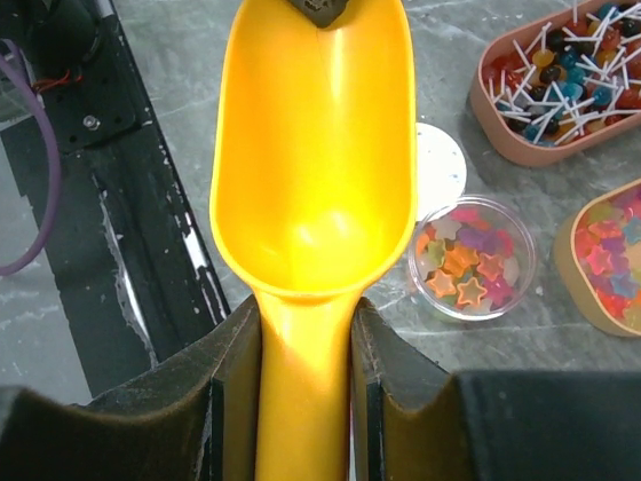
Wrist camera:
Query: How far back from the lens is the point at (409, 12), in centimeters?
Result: 43.5 centimeters
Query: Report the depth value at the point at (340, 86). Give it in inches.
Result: 6.6 inches
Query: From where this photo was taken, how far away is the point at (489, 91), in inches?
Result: 15.5 inches
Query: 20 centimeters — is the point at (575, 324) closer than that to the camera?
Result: nope
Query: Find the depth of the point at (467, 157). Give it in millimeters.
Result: 403 millimeters
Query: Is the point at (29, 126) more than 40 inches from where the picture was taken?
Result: nope
